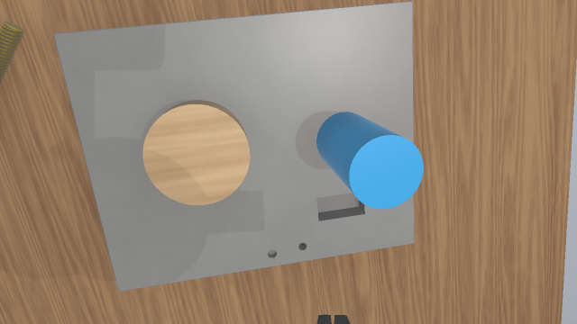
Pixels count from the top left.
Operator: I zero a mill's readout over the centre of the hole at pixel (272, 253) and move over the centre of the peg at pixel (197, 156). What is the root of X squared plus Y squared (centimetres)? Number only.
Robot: 8
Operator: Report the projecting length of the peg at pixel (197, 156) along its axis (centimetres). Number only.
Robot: 2
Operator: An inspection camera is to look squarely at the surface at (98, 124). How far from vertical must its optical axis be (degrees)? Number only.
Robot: 0
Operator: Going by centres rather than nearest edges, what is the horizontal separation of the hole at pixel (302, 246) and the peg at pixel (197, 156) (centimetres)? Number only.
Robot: 9
